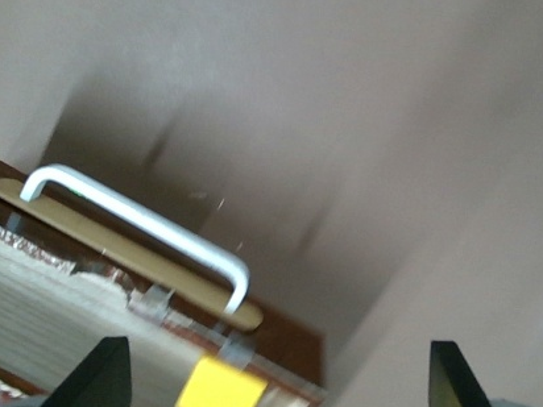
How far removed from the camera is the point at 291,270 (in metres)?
0.53

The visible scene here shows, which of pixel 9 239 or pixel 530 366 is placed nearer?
pixel 9 239

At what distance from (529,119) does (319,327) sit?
0.30 metres

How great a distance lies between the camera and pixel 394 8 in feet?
1.42

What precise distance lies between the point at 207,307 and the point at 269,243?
0.17m

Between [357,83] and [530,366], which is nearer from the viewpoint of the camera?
[357,83]

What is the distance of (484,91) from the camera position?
44.6cm

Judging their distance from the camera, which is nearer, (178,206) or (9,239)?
(9,239)

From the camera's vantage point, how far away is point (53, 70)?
1.604 feet

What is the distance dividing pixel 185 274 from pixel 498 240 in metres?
0.31

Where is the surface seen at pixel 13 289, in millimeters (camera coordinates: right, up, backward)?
(-200, -66, -422)

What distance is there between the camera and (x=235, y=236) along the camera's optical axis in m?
0.52

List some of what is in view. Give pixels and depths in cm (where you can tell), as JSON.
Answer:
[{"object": "handle", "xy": [142, 227]}, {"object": "block", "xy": [224, 394], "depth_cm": 37.3}, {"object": "drawer", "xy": [13, 286], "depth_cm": 42.2}]

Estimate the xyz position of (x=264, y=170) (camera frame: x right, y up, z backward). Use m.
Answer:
(-0.006, 0.032, -0.497)

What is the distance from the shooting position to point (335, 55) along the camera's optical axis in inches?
17.81

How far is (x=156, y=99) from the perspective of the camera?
487mm

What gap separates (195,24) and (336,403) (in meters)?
0.43

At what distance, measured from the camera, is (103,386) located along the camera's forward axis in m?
0.14
